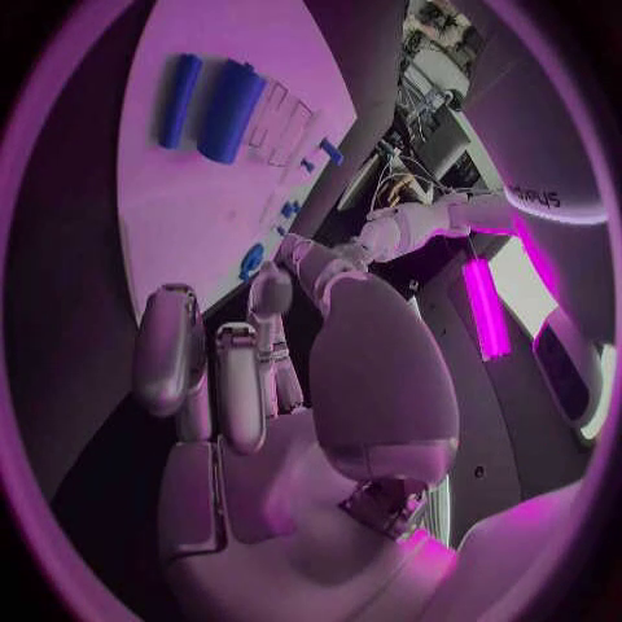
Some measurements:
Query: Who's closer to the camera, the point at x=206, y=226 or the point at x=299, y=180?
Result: The point at x=206, y=226 is closest.
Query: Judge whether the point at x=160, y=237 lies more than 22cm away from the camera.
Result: no
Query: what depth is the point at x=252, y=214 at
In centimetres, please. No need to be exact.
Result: 25cm or so.
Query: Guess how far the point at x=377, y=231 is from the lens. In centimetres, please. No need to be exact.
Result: Depth: 39cm.
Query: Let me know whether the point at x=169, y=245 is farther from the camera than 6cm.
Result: yes
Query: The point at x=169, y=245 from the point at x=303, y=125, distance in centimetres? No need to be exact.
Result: About 18cm, straight-line.
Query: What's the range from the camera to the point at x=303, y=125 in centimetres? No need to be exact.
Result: The camera is 16cm from the point at x=303, y=125.
